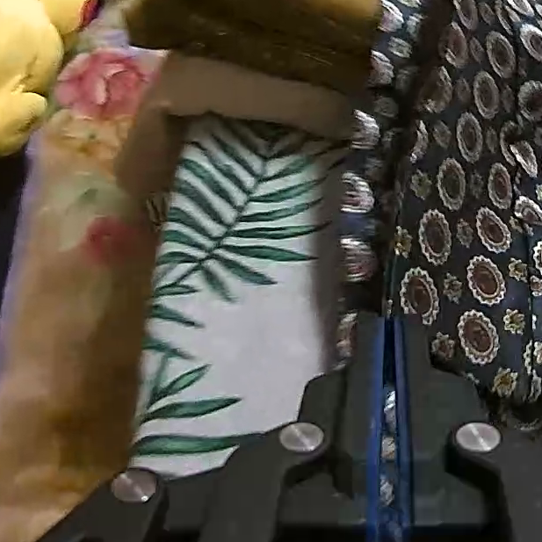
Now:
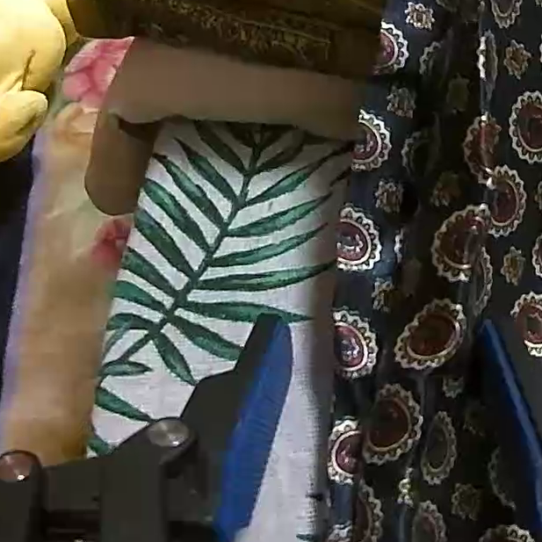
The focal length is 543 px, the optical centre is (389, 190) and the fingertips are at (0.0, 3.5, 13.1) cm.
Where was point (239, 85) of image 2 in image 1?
[260, 92]
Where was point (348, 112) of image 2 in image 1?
[342, 117]
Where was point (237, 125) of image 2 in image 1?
[255, 123]
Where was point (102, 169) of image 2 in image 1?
[132, 155]
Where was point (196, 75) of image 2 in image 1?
[226, 82]
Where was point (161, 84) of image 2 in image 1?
[197, 87]
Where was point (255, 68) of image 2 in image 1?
[272, 79]
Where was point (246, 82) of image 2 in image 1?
[265, 89]
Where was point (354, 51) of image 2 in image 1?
[348, 71]
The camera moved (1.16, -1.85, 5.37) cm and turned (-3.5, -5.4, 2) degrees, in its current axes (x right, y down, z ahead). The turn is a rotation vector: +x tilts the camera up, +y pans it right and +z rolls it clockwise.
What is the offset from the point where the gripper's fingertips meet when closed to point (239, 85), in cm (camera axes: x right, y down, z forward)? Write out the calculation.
Match in image 1: (260, 92)
Lens distortion: small
Corrected for the turn = (260, 92) rotated by (3.5, 5.4, -2) degrees = (308, 63)
Parallax in x = 308 - 239 = 69 px
Pixels from centre = 308 - 389 = -81 px
Depth = (focal length * move right - pixels from centre * move ahead) / parallax = (543 * 1.16 - (-81) * 5.37) / 69 = (629.88 - (-434.97)) / 69 = 1064.85 / 69 = 15.4 cm
Right of the camera ≈ -4.4 cm
Down from the camera ≈ -3.1 cm
Offset = (right, down, depth) - fingertips = (-4.4, -3.1, 15.4) - (0.0, 3.5, 13.1) = (-4.4, -6.6, 2.3) cm
Between the fingers? no
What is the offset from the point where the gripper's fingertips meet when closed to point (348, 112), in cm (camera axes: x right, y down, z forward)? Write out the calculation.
Match in image 1: (342, 117)
Lens distortion: small
Corrected for the turn = (342, 117) rotated by (3.5, 5.4, -2) degrees = (390, 84)
Parallax in x = 390 - 348 = 42 px
Pixels from centre = 390 - 389 = 1 px
Depth = (focal length * move right - pixels from centre * move ahead) / parallax = (543 * 1.16 - 1 * 5.37) / 42 = (629.88 - 5.37) / 42 = 624.51 / 42 = 14.9 cm
Right of the camera = (x - centre x) * depth / focal length = (348 - 389) * 14.9 / 543 = -1.1 cm
Down from the camera = (y - centre y) * depth / focal length = (112 - 190) * 14.9 / 543 = -2.1 cm
Offset = (right, down, depth) - fingertips = (-1.1, -2.1, 14.9) - (0.0, 3.5, 13.1) = (-1.1, -5.6, 1.8) cm
Between the fingers? no
